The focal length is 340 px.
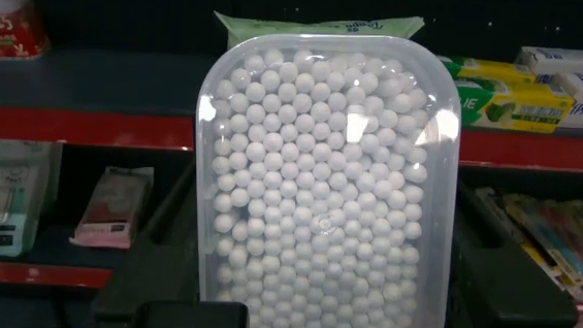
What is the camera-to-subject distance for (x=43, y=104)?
359mm

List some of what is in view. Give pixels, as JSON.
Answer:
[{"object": "wet-wipe pack", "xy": [319, 28]}]

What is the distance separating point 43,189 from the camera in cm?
72.3

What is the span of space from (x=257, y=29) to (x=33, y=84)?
29.5cm

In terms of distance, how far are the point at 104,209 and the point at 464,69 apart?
0.731m

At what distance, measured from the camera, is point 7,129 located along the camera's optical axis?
0.369 m

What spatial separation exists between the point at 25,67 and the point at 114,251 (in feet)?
1.375

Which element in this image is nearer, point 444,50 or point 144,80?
point 144,80

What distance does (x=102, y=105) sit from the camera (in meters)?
0.359

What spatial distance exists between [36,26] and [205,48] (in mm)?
228

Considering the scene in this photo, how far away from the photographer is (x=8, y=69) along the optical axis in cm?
41.9

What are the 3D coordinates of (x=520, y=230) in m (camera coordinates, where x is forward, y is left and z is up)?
(0.740, -0.498, -0.145)

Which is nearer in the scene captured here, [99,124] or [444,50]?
[99,124]

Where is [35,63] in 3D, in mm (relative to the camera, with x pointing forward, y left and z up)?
(434, 342, 135)

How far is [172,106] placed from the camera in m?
0.364

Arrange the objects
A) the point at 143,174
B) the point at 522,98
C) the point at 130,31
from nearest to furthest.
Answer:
1. the point at 522,98
2. the point at 130,31
3. the point at 143,174

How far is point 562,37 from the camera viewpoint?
1.921 ft

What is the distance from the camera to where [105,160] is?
80.8cm
